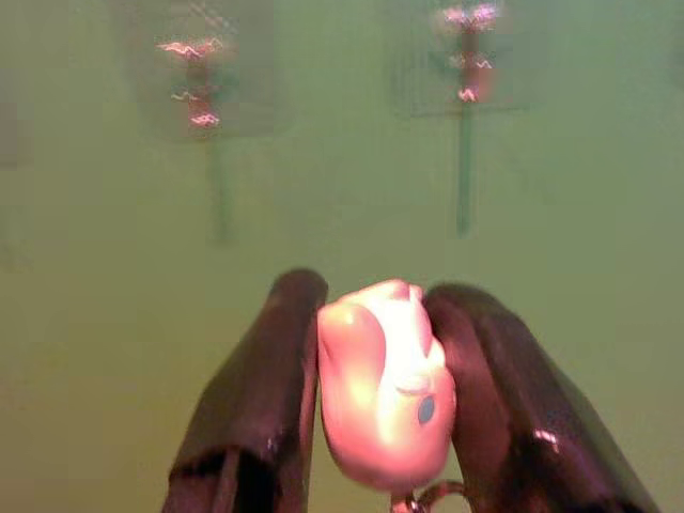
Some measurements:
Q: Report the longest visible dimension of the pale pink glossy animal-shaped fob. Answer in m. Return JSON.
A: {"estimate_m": 0.037}
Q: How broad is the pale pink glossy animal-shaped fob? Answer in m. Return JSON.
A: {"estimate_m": 0.023}
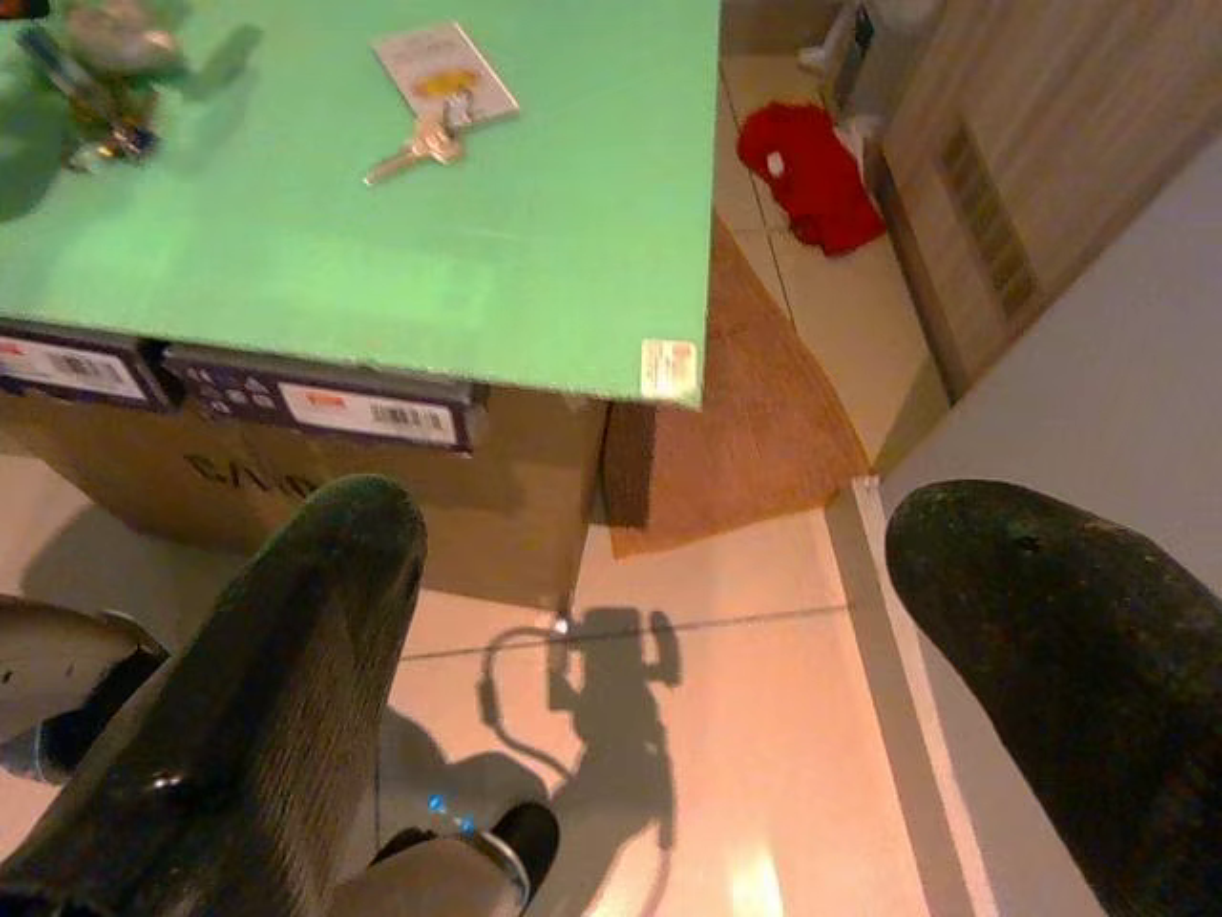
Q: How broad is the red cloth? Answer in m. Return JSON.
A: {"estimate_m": 0.113}
